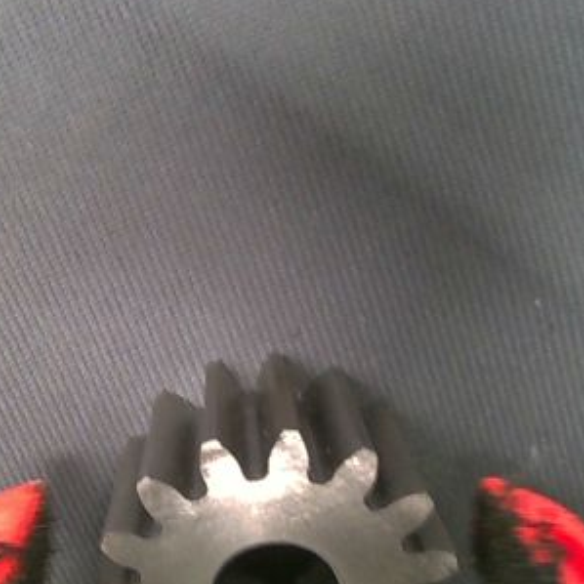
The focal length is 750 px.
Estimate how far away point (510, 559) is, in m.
0.082
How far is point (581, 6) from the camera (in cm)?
8.6
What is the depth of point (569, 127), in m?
0.090
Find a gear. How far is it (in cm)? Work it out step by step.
Position in the image: (315, 530)
Edges: (103, 532), (456, 562)
Apparent size = sqrt((456 - 103)^2 + (562 - 532)^2) = 354 px
Real size ≈ 3.9 cm
Distance = focal length * real size / apparent size = 750 * 3.9 / 354 = 8.3 cm
